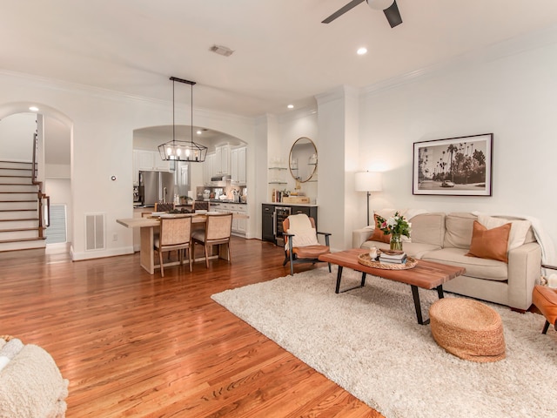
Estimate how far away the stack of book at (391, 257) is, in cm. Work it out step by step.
Opposite edges: (378, 257), (406, 258)
Real span ≈ 28.9 cm
Apparent span = √((406 - 378)² + (258 - 257)²) = 28 px
Focal length ≈ 300 px
Distance from the camera = focal length × real span / apparent span = 300 × 28.9 / 28 = 309.6 cm
